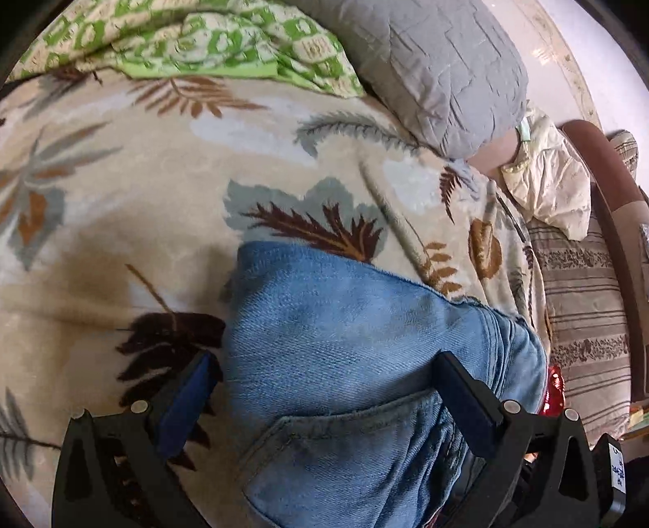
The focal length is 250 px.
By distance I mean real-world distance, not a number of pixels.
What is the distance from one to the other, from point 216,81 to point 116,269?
0.218 metres

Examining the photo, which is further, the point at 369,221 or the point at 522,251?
the point at 522,251

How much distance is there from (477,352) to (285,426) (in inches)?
4.30

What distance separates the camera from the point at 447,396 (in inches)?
3.43

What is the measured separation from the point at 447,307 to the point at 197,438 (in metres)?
0.154

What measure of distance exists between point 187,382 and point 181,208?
0.368 feet

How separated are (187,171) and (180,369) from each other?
0.431 ft

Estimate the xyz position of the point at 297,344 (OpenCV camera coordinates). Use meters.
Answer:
(-0.010, 0.029, 0.088)

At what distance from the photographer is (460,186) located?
1.222ft

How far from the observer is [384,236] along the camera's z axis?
229mm

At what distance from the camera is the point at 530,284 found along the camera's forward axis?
42.5 centimetres

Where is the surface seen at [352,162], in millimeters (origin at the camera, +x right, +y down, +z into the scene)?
(29, -106, 247)

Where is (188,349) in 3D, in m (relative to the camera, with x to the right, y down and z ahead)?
(-0.073, 0.045, 0.115)

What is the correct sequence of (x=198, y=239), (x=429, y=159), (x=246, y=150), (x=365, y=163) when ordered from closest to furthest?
1. (x=198, y=239)
2. (x=246, y=150)
3. (x=365, y=163)
4. (x=429, y=159)

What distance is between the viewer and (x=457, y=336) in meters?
0.115

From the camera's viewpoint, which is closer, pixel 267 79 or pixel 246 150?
pixel 246 150

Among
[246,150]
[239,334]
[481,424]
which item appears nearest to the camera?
[481,424]

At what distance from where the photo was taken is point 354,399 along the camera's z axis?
8.6 centimetres

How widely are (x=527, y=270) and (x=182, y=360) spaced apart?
2.085ft

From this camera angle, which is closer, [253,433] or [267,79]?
[253,433]

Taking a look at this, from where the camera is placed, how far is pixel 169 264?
0.414 ft

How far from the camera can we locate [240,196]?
168 millimetres

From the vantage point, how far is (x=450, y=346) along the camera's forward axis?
0.110 meters
